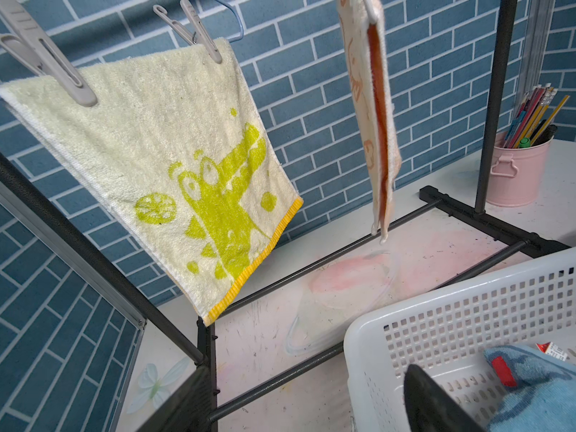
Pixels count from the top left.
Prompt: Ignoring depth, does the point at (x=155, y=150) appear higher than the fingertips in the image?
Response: Yes.

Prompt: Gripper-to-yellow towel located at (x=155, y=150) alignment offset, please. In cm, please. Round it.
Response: Shift 14 cm to the left and 5 cm up.

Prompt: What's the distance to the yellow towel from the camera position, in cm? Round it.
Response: Around 22 cm.

